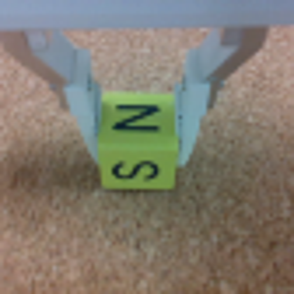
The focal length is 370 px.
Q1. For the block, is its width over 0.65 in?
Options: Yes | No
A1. Yes

